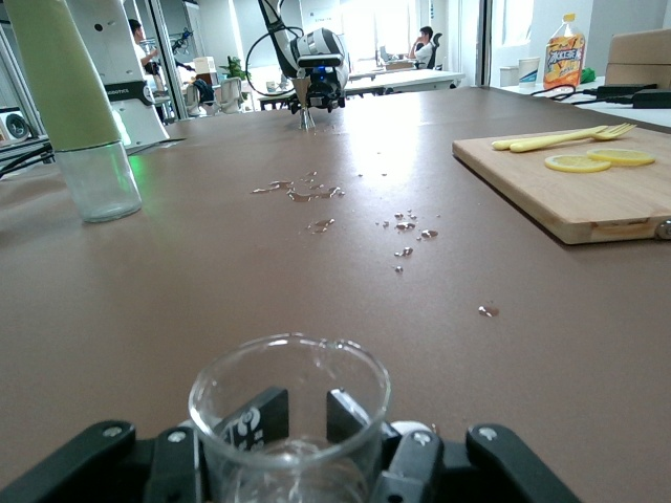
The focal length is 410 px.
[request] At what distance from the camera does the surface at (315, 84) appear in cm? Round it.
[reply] 97cm
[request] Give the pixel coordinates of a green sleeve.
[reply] (68, 104)
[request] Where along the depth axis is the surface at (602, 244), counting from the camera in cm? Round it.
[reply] 29cm
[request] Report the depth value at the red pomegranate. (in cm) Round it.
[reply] not found
